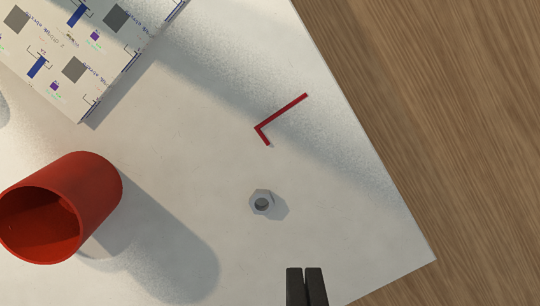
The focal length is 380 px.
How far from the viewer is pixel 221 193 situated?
437 millimetres

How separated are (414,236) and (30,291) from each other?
474 mm

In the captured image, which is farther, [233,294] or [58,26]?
[233,294]

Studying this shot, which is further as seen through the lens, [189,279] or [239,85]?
[189,279]

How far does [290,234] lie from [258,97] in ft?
0.547

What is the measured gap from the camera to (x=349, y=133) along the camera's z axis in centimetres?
41.6

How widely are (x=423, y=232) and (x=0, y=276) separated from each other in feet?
4.235

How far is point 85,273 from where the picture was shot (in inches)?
18.44

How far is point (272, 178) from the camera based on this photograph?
432mm

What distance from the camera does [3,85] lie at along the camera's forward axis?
0.402m

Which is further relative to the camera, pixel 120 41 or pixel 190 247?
pixel 190 247

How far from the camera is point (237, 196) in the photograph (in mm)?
438

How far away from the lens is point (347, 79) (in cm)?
123.6

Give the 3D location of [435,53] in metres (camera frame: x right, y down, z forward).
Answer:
(0.523, -0.313, 1.212)

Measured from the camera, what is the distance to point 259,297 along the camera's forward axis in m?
0.478

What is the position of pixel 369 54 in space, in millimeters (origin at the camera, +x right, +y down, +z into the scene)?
(316, -312, 1213)

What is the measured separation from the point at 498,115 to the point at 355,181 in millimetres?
1078
